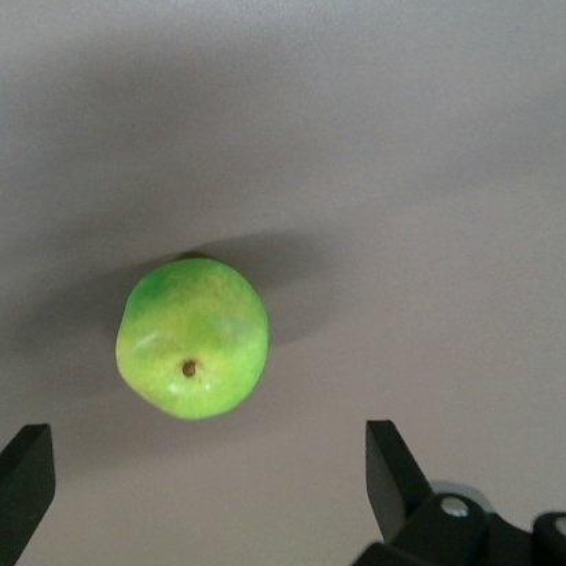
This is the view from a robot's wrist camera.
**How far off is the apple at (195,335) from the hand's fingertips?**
That's about 94 millimeters.

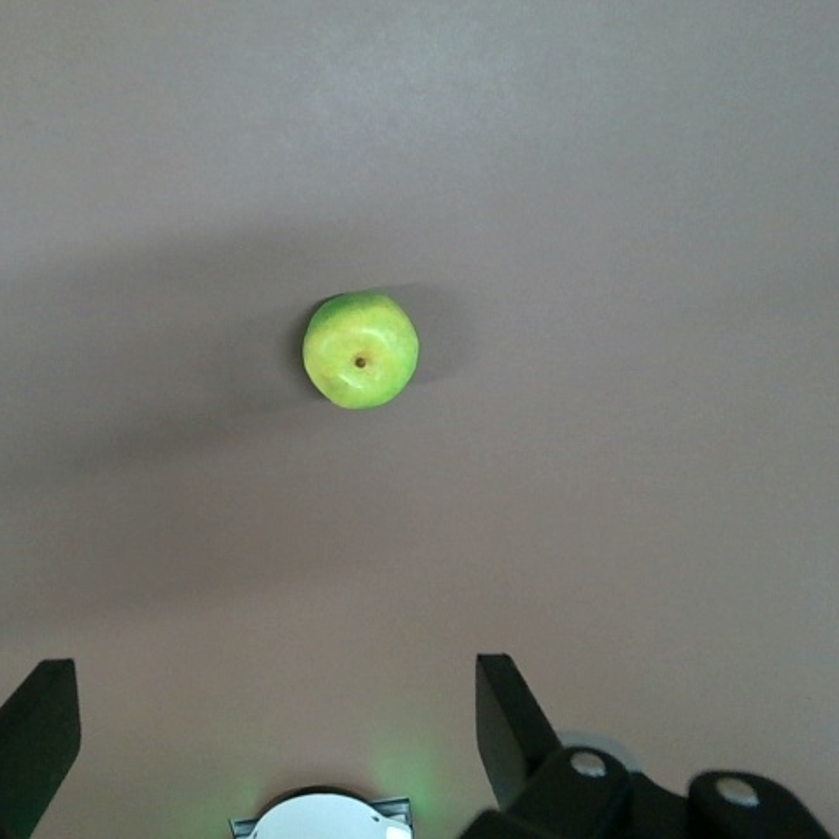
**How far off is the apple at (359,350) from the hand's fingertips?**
That's about 309 millimeters.

